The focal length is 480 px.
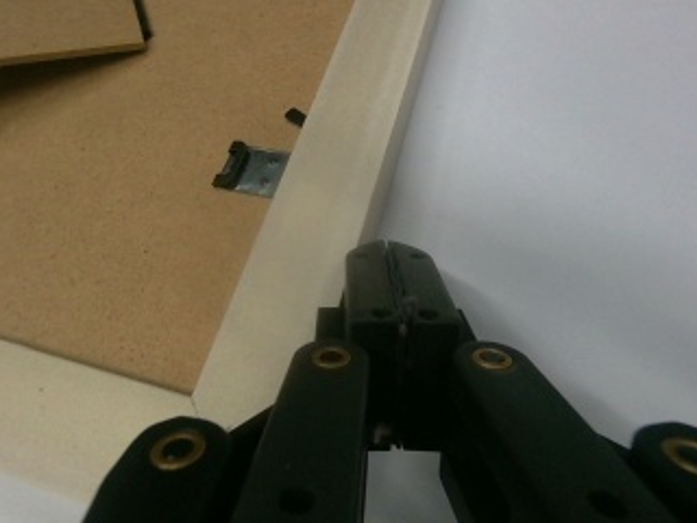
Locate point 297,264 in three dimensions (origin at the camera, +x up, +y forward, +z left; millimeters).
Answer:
(-1, 107, 12)

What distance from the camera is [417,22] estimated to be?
15.0 centimetres

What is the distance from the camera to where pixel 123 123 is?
0.162 metres

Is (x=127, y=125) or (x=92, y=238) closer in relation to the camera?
(x=92, y=238)

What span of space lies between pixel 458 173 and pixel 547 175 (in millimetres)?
24

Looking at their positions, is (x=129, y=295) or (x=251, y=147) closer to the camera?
(x=129, y=295)

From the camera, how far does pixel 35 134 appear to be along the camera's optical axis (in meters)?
0.166

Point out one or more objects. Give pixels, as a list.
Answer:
- small metal hanger clip (251, 168)

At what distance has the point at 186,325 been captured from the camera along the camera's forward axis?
111mm

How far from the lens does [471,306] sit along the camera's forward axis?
10.9cm

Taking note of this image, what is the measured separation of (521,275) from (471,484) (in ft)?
0.205

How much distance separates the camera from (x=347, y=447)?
0.054m

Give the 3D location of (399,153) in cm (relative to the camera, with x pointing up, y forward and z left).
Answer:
(2.9, 12.7, -1.4)

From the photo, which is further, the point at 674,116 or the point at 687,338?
the point at 674,116

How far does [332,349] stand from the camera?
0.073 meters

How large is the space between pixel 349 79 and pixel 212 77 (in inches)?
2.13

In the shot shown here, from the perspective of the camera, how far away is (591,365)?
107 millimetres

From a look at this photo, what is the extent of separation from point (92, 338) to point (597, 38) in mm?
173
